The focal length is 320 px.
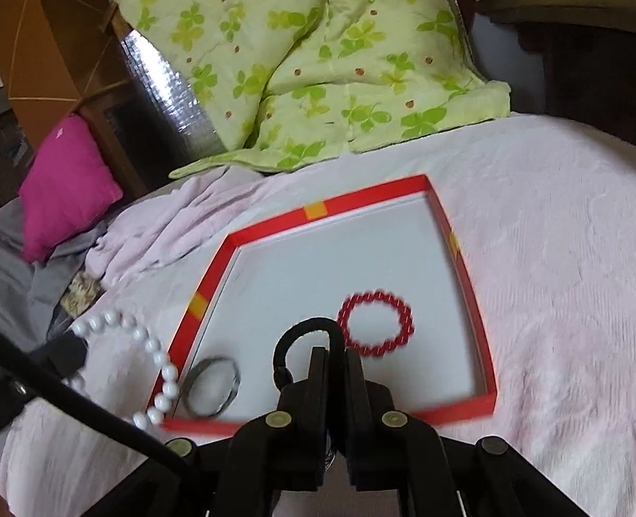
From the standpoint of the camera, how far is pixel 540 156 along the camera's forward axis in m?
0.35

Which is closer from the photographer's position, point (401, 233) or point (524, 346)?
point (524, 346)

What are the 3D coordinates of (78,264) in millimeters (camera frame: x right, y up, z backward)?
(-606, -9, -653)

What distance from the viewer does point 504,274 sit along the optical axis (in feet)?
0.78

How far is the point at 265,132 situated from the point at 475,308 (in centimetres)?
76.5

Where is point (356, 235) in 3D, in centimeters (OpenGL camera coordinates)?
(4.1, 2.4, -34.4)

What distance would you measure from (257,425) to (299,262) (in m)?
0.28

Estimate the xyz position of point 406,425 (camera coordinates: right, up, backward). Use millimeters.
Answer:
(23, -44, -74)

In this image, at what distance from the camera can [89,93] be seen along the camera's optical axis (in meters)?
0.72

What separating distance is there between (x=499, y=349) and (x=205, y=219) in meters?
0.53

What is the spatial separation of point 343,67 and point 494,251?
61.3 centimetres

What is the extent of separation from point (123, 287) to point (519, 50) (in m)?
1.20

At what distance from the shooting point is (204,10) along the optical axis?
26.40 inches

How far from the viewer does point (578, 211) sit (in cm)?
24.8

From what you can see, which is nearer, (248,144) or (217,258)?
(217,258)

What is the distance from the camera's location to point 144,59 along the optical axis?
2.663 feet

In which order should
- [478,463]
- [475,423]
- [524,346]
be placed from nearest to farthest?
[478,463], [475,423], [524,346]

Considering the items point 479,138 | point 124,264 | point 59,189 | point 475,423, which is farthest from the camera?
point 59,189

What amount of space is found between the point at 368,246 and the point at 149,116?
102.2 centimetres

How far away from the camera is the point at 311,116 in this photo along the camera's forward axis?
71.6 cm

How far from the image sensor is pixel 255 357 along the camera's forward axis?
26.7 cm

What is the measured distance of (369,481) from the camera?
64 mm

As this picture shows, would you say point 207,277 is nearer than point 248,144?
Yes
